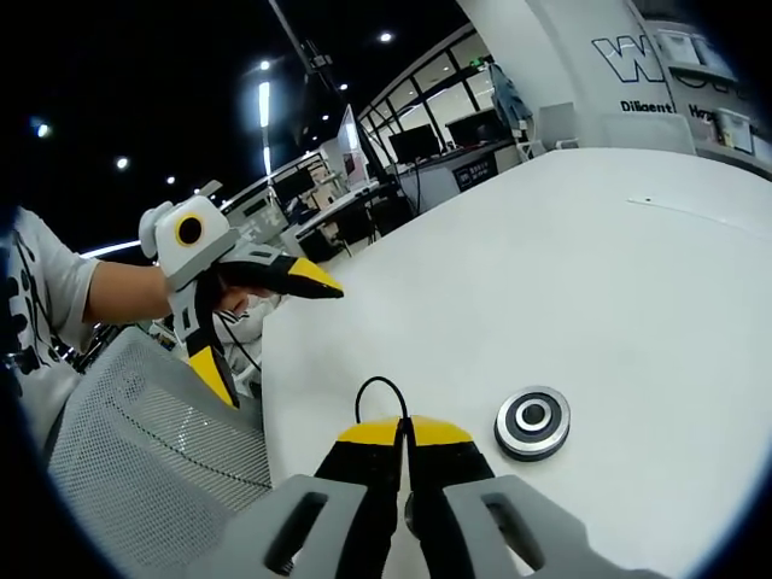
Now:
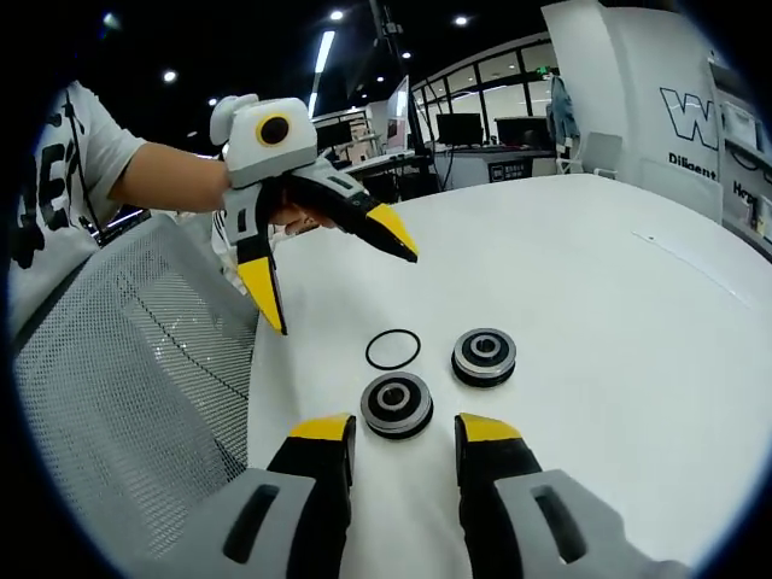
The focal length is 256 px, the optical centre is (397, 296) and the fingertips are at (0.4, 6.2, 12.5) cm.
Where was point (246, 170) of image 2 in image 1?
[180, 272]
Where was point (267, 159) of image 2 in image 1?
[193, 257]
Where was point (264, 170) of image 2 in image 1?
[194, 267]
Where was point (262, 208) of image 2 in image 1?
[201, 301]
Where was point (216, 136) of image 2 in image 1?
[147, 250]
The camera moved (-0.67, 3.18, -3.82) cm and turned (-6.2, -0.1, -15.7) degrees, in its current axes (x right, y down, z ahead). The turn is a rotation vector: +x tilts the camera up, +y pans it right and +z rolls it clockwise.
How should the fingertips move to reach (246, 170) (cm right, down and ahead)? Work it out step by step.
Same point in image 1: (180, 272)
Lens distortion: too large to triangulate
Depth by eye ≈ 15.2 cm
Right of the camera ≈ -11.4 cm
Down from the camera ≈ -9.5 cm
Offset = (right, down, depth) - fingertips = (-11.4, -9.5, 15.2) - (0.4, 6.2, 12.5) = (-11.8, -15.7, 2.7) cm
Is that point where the fingertips would close? no
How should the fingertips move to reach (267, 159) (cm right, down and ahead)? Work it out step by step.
Same point in image 1: (193, 257)
Lens distortion: too large to triangulate
Depth by eye ≈ 15.7 cm
Right of the camera ≈ -10.0 cm
Down from the camera ≈ -10.4 cm
Offset = (right, down, depth) - fingertips = (-10.0, -10.4, 15.7) - (0.4, 6.2, 12.5) = (-10.4, -16.6, 3.2) cm
Is that point where the fingertips would close? no
